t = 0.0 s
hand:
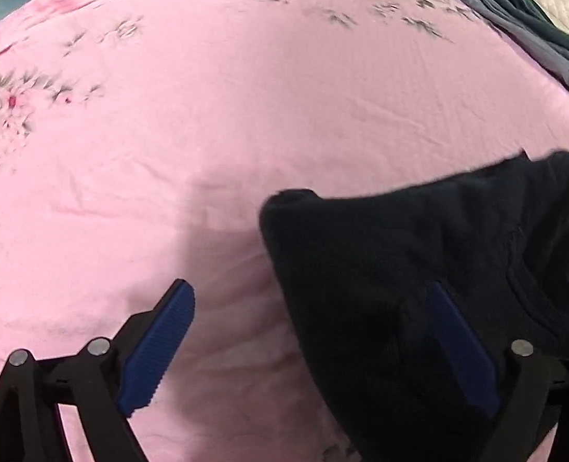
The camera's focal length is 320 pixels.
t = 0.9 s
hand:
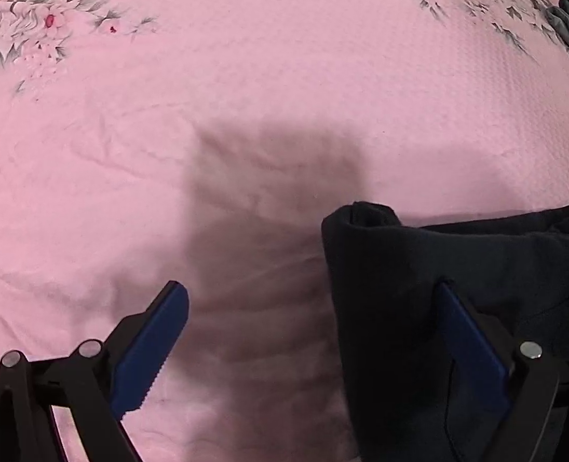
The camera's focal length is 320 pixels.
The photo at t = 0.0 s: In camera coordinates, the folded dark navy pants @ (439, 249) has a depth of one hundred thirty-nine millimetres.
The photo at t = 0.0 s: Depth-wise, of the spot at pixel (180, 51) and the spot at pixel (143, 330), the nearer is the spot at pixel (143, 330).
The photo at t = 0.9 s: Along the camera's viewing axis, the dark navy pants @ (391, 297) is one hundred twelve millimetres out.
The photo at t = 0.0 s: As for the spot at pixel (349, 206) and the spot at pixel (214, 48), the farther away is the spot at pixel (214, 48).
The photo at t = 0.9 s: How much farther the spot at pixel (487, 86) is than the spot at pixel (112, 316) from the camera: sixty-four millimetres.
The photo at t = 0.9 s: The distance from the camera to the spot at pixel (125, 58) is one hundred eighty-six millimetres.
